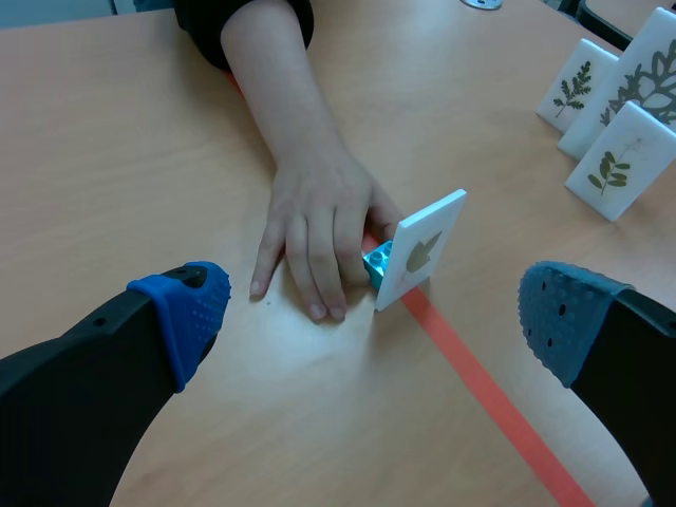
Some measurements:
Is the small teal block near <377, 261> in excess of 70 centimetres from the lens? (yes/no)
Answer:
no
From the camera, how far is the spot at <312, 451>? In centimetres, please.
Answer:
Roughly 25.3 centimetres.
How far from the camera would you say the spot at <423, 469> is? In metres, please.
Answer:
I'd estimate 0.256 metres.
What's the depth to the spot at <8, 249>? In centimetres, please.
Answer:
30.3 centimetres, roughly.
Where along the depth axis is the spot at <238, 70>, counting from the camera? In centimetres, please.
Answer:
Its depth is about 39.1 centimetres.
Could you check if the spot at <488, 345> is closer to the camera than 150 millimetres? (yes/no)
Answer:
no
